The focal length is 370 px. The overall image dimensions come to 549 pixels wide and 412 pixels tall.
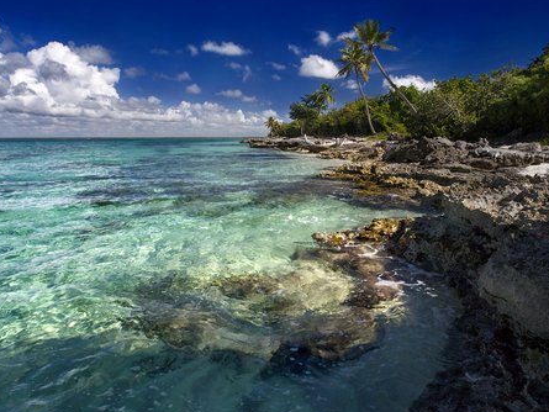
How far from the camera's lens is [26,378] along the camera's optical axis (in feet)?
17.6

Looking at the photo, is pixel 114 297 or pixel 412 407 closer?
pixel 412 407

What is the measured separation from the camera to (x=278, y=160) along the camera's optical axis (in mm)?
45494

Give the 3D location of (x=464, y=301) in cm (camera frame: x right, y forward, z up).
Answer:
(372, 731, -187)

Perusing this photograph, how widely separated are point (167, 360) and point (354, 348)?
118 inches

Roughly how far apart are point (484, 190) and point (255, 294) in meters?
8.02

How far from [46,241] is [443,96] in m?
42.6

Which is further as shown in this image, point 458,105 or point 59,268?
point 458,105

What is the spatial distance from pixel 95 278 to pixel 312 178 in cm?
2017

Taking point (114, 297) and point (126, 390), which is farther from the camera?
point (114, 297)

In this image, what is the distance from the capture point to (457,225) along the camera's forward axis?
9.65 meters

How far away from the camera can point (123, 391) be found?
509 centimetres

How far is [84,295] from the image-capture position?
8.04 m

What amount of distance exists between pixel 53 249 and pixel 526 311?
11.9m

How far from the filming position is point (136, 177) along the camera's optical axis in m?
30.8

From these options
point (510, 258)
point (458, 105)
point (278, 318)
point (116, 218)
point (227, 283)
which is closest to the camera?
point (510, 258)

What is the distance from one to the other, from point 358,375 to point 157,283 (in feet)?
17.3

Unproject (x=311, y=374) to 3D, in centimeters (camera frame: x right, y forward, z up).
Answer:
(54, 544, -247)

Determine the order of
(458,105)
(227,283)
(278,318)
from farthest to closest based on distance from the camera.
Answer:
(458,105) → (227,283) → (278,318)

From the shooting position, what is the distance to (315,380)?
5316 mm

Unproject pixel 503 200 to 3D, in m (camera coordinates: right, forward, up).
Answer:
(6.09, 9.89, 0.15)

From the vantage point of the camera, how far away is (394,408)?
15.7 feet

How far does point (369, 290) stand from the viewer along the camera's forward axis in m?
8.13
